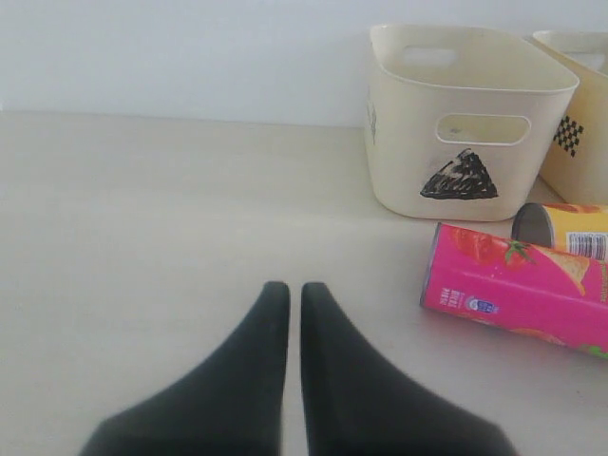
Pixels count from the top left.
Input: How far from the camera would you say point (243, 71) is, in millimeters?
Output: About 636 mm
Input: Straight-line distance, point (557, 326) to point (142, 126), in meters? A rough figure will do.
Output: About 0.54 m
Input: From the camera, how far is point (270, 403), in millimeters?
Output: About 64 mm
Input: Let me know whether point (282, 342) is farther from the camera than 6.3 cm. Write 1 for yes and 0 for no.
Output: 1
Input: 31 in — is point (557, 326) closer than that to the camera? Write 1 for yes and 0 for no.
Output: 1
